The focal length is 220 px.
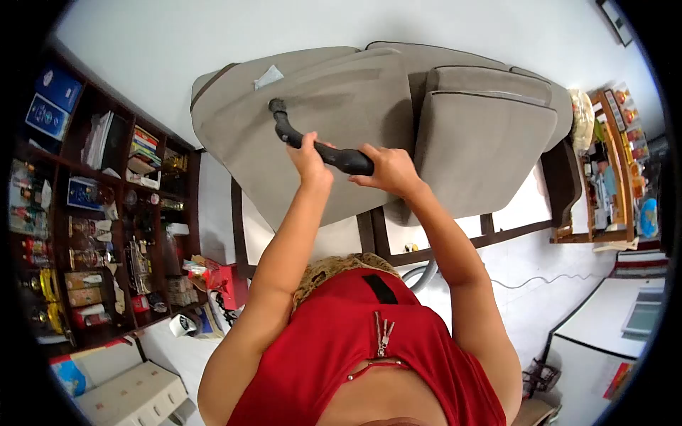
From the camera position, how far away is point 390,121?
0.779 meters

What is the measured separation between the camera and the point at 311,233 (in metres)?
0.400

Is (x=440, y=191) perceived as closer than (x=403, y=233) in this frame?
Yes

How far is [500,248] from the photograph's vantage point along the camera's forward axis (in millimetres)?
1356

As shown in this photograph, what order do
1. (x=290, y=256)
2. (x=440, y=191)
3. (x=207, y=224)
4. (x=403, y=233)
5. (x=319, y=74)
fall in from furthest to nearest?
(x=207, y=224)
(x=403, y=233)
(x=440, y=191)
(x=319, y=74)
(x=290, y=256)

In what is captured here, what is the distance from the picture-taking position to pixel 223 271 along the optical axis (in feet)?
3.792

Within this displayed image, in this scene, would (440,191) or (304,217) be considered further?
(440,191)

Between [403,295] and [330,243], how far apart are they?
736mm

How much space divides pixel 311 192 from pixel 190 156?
5.038 ft

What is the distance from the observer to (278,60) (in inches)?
28.89

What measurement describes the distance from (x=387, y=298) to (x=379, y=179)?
0.743 feet

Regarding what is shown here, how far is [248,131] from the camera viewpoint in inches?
26.93

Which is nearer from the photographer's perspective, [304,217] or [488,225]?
[304,217]

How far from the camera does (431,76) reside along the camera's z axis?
2.178 feet

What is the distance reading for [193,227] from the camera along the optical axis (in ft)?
4.502

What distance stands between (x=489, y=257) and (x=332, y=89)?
1.617m

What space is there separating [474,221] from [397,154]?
111.0 cm

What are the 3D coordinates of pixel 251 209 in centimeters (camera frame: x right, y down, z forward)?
(-53.2, 4.7, 121.0)

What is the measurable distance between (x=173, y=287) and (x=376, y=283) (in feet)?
4.433

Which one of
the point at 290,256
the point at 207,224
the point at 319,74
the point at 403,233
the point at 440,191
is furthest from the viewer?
the point at 207,224

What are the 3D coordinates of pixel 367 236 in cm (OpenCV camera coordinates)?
(14.4, 19.0, 118.6)

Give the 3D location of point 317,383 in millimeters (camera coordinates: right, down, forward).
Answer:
(-25, 190, 168)

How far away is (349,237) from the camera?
3.765 ft
